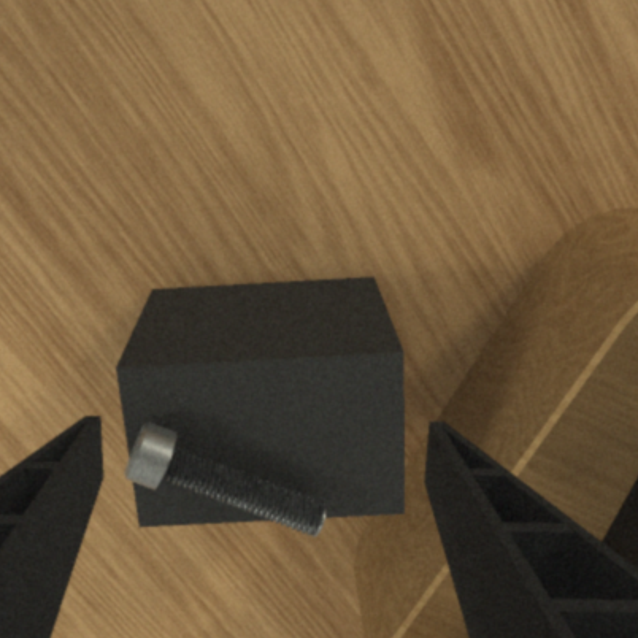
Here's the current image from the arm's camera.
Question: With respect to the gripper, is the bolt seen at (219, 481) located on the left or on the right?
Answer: Left.

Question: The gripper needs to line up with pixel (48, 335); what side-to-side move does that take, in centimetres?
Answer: Left 9.6 cm.

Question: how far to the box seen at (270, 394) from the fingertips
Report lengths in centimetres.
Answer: 8.5 cm.

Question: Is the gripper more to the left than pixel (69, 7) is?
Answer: No.

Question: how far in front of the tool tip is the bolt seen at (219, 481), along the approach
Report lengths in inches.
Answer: 2.7 in.

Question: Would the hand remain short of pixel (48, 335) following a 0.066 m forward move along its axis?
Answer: Yes.

